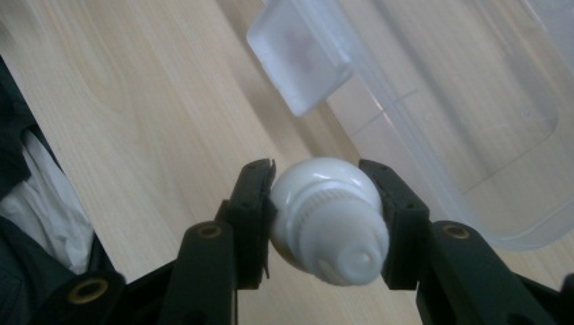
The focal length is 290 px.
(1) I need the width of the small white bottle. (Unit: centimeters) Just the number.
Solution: 3.0
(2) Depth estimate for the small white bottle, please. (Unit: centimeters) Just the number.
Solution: 6.8
